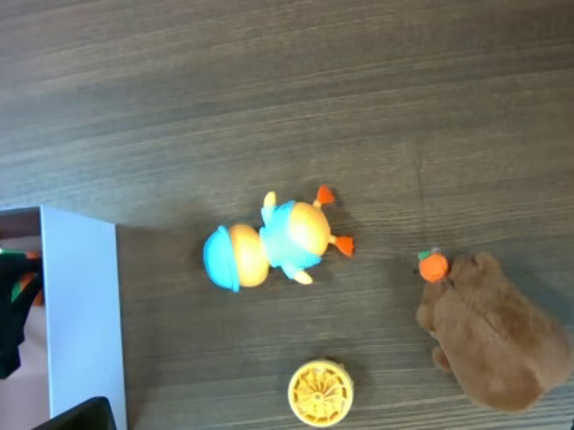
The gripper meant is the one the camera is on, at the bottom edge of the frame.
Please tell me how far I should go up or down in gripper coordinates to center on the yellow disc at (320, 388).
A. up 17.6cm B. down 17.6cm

B

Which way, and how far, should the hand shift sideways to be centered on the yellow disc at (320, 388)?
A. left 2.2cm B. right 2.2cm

A

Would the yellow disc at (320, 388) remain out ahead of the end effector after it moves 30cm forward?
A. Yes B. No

B

